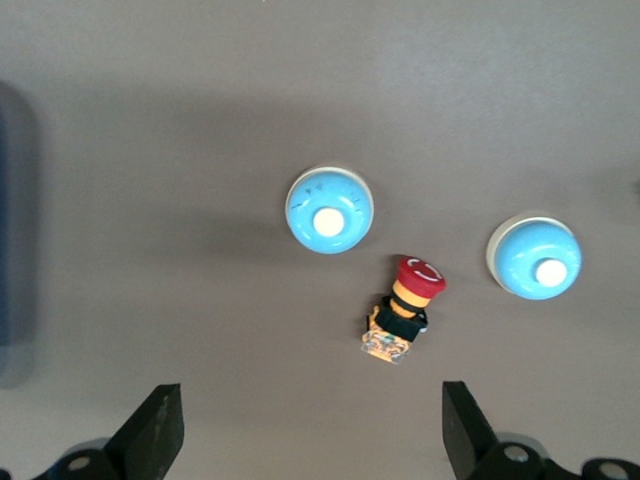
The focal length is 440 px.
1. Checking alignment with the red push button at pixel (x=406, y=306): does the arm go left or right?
Right.
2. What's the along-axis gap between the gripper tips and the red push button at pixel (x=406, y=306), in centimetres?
Roughly 16.0 centimeters.
